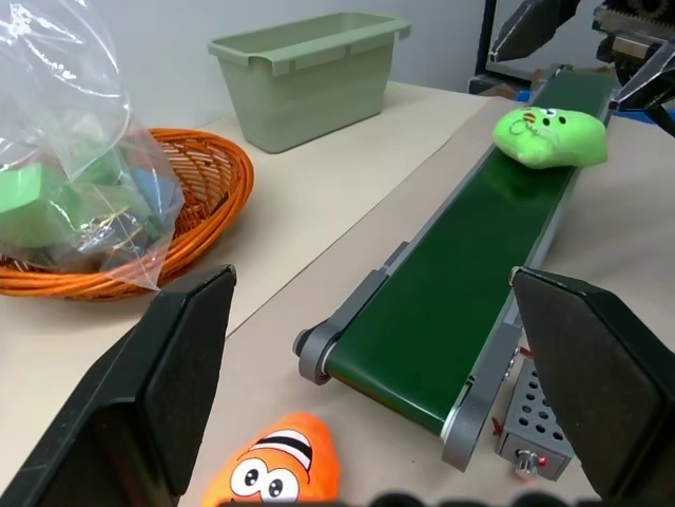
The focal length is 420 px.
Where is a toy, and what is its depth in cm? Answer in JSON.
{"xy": [542, 137], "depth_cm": 32.1}
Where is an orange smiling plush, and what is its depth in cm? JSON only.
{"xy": [289, 464], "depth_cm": 22.4}
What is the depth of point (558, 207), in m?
0.328
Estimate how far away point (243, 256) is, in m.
0.427
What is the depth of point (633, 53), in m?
0.217
